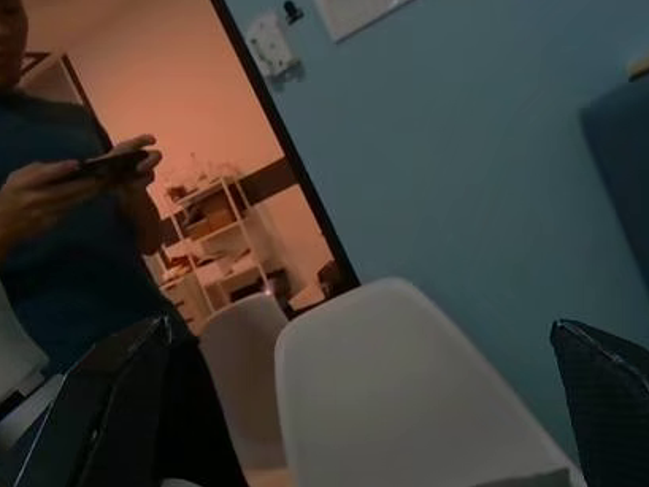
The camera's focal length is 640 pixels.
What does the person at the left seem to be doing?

Using a handheld device

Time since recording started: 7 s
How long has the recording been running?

The recording has been running for 7 seconds.

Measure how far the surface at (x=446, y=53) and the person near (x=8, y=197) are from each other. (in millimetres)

635 millimetres

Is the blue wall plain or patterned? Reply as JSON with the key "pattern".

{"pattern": "plain"}

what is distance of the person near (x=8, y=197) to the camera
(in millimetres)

849 millimetres

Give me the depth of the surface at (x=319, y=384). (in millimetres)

862 millimetres

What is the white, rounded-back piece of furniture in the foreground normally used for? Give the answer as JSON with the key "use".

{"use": "sitting on"}

